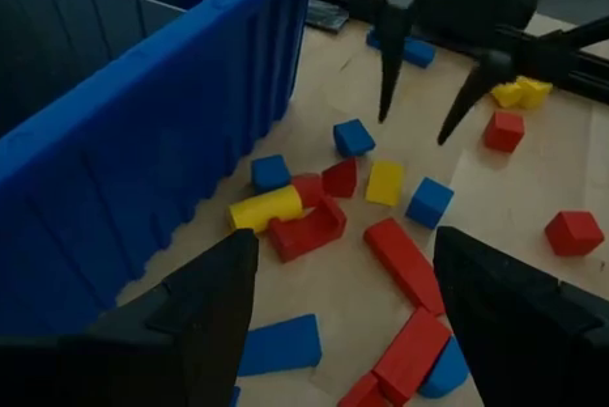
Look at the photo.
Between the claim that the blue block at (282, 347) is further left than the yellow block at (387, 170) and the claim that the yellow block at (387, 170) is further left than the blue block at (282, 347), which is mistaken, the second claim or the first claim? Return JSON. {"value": "the second claim"}
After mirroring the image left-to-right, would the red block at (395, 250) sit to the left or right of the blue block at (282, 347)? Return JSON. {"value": "left"}
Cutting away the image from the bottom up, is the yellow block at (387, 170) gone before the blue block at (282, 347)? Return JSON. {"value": "no"}
